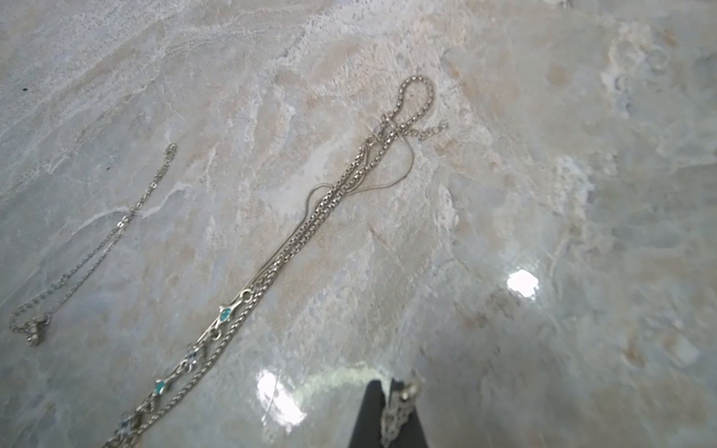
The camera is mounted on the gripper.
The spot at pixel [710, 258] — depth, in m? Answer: 0.094 m
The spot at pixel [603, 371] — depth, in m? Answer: 0.099 m
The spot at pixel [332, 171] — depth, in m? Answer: 0.147 m
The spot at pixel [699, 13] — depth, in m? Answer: 0.106 m
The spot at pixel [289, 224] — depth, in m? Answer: 0.149 m
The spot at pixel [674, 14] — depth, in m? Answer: 0.109 m
